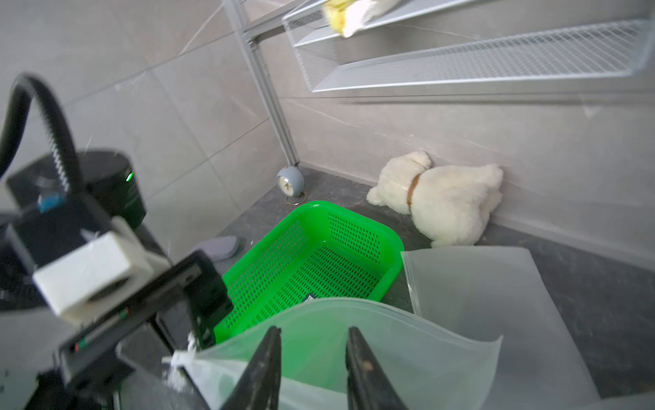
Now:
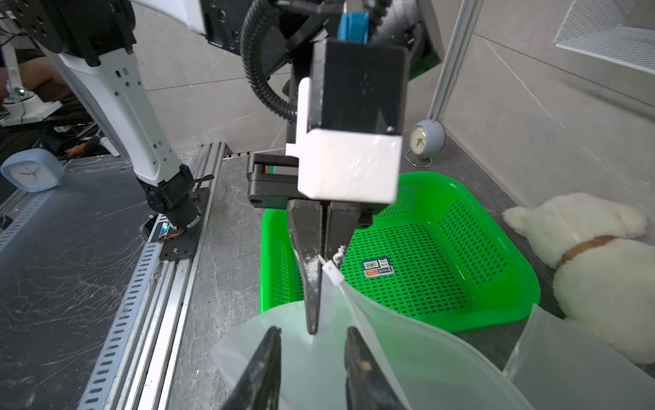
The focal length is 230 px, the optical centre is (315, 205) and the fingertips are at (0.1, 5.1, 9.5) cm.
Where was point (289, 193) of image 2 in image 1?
[109, 343]
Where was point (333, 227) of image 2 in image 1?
[171, 329]
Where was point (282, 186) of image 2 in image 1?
[99, 344]
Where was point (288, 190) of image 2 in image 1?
[107, 342]
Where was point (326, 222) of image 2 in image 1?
[162, 332]
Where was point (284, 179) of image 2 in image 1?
[99, 338]
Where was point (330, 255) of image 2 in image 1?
[184, 348]
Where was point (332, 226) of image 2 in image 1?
[169, 329]
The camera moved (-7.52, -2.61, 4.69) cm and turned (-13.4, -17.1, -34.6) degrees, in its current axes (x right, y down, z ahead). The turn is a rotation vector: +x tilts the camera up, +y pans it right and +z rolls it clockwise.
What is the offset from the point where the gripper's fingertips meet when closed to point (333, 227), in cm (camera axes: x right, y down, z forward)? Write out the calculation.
In image 1: (171, 329)
Lens distortion: small
With the camera's turn undone = (171, 329) rotated by (13.4, 17.1, 34.6) degrees = (234, 193)
Shift in x = 234 - 333 = -99 px
Pixels from centre = 234 - 315 = -81 px
Depth = (focal length * move right - pixels from centre * move ahead) / shift = (230 * (-7.52) - (-81) * 4.69) / (-99) = (-1729.6 - (-379.89)) / (-99) = -1349.71 / (-99) = 13.6 cm
Right of the camera = (x - centre x) * depth / focal length = (333 - 315) * 13.6 / 230 = 1.1 cm
Down from the camera = (y - centre y) * depth / focal length = (227 - 205) * 13.6 / 230 = 1.3 cm
From the fingertips = (right, down, depth) - fingertips = (1.1, 1.3, 13.6) - (0.1, 5.1, 9.5) = (1.0, -3.8, 4.1) cm
Between the fingers? no
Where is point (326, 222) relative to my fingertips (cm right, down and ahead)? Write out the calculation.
In image 1: (162, 332)
Lens distortion: small
With the camera's turn undone = (162, 332) rotated by (13.4, 17.1, 34.6) degrees = (228, 191)
Shift in x = 228 - 326 = -98 px
Pixels from centre = 228 - 315 = -87 px
Depth = (focal length * move right - pixels from centre * move ahead) / shift = (230 * (-7.52) - (-87) * 4.69) / (-98) = (-1729.6 - (-408.03)) / (-98) = -1321.57 / (-98) = 13.5 cm
Right of the camera = (x - centre x) * depth / focal length = (326 - 315) * 13.5 / 230 = 0.6 cm
Down from the camera = (y - centre y) * depth / focal length = (222 - 205) * 13.5 / 230 = 1.0 cm
From the fingertips = (right, down, depth) - fingertips = (0.6, 1.0, 13.5) - (0.1, 5.1, 9.5) = (0.5, -4.1, 4.0) cm
Between the fingers? no
